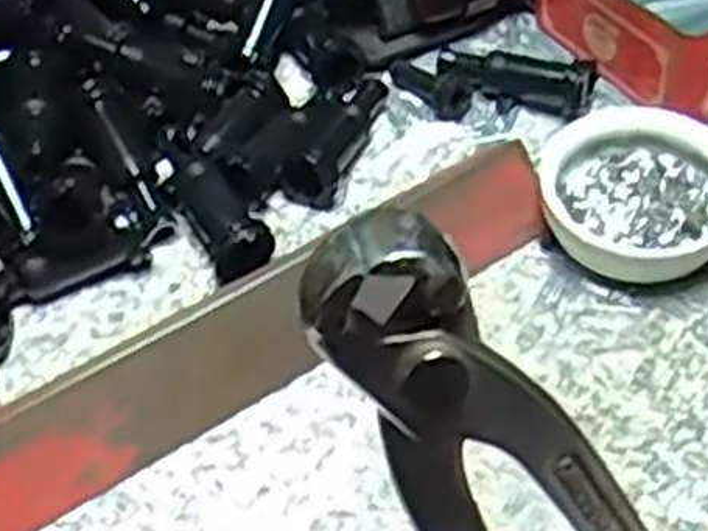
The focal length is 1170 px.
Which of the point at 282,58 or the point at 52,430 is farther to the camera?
the point at 282,58

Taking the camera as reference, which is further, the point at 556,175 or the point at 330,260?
the point at 556,175

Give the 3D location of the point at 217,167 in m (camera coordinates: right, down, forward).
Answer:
(-0.051, -0.037, 0.442)

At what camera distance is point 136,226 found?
436 millimetres

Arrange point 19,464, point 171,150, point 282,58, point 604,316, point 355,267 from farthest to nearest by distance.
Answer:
point 282,58 > point 171,150 > point 604,316 > point 19,464 > point 355,267

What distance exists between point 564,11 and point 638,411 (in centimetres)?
20.4

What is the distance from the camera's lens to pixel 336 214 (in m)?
0.455

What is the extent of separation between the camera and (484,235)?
43.4 cm

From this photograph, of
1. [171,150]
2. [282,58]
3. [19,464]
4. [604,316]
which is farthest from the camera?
[282,58]

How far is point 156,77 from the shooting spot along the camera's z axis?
18.98 inches

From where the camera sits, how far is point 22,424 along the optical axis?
373mm

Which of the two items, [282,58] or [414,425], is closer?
[414,425]

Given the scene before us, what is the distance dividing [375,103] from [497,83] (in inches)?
2.03

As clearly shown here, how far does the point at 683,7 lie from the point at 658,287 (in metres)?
0.154

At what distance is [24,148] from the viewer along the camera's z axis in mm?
432

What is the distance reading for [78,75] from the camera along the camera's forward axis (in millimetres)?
463

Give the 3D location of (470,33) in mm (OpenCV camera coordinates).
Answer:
(52, -104, 519)

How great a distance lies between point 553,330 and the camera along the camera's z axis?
0.407m

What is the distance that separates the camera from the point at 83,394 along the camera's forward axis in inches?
14.97

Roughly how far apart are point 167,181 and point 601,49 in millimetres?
192

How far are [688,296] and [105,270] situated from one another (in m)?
0.211

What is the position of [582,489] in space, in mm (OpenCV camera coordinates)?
(39, 39, 199)
